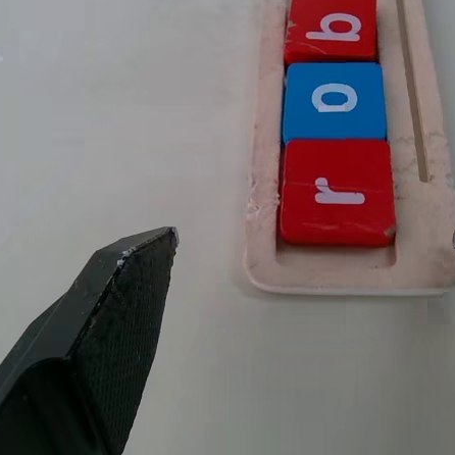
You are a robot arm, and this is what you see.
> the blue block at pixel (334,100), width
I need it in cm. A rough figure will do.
3 cm
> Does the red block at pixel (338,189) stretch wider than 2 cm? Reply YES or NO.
YES
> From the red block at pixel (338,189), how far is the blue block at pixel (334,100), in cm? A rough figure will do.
3 cm
